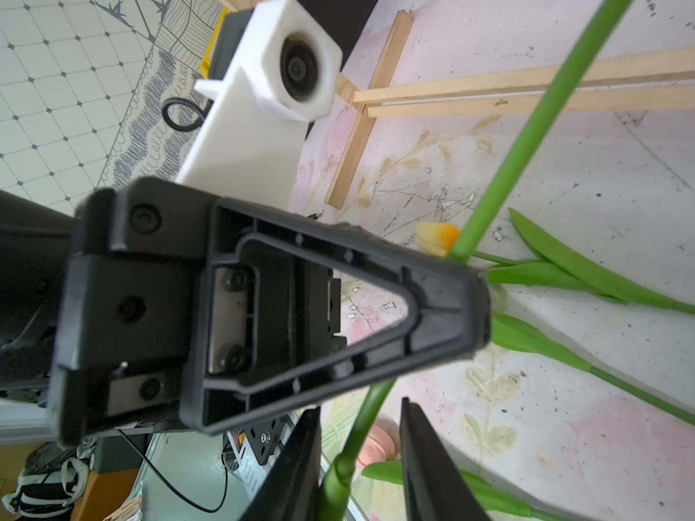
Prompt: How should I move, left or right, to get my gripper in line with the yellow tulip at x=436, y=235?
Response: right

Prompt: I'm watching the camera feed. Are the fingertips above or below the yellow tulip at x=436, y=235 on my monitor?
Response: below

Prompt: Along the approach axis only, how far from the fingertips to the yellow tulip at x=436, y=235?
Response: about 177 mm

